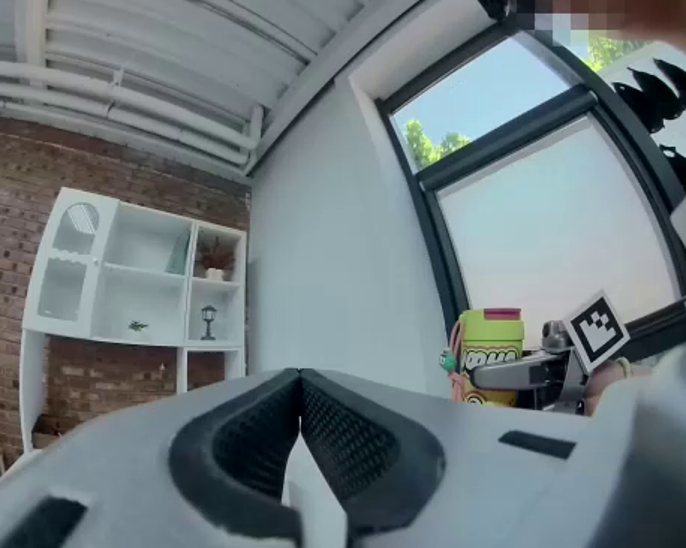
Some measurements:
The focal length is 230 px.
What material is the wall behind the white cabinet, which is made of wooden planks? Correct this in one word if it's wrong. Brick
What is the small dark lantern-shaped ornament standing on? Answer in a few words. A shelf of the white unit
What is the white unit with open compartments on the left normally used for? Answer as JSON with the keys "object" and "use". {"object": "white shelving unit", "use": "storing and displaying items"}
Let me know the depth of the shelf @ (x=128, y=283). The camera is 86.4 cm from the shelf @ (x=128, y=283).
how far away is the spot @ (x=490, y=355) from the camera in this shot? Close to 25.4 cm.
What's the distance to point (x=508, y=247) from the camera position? The camera is 82.9 cm from point (x=508, y=247).
